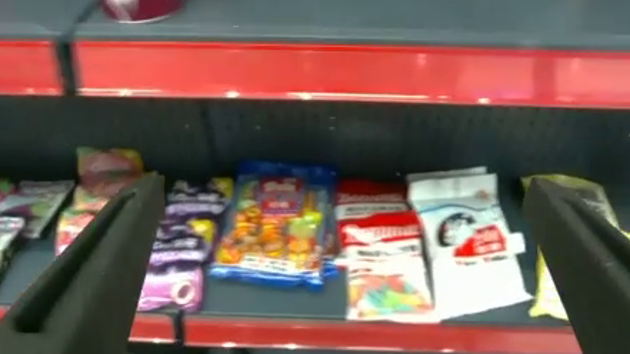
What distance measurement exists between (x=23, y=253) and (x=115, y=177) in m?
0.183

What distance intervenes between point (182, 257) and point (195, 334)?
11.3 centimetres

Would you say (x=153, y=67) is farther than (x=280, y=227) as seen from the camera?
No

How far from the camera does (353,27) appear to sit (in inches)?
14.04

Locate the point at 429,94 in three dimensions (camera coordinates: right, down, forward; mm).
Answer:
(84, -60, 353)

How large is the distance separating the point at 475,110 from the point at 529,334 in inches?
13.38

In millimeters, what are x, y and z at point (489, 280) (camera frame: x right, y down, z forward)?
(242, 146, 645)

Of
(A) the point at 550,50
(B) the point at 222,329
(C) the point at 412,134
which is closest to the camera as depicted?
(A) the point at 550,50

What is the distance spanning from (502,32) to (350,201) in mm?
444

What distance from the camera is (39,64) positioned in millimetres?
359

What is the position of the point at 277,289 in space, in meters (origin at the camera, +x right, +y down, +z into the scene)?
(-0.053, 0.159, 0.647)

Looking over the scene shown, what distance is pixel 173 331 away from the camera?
628 millimetres

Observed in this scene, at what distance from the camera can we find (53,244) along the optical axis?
0.721 m

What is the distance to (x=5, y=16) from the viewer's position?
37.9 cm

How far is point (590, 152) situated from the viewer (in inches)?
30.83

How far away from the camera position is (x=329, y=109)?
0.741m

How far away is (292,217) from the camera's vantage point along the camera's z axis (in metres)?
0.709

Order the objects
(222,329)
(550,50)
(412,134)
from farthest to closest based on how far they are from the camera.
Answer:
(412,134), (222,329), (550,50)

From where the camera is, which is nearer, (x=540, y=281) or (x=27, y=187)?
(x=540, y=281)

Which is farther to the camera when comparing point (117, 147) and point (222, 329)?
point (117, 147)

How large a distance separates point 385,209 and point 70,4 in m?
0.500

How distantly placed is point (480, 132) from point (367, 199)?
212mm

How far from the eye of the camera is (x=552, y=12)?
1.243 feet
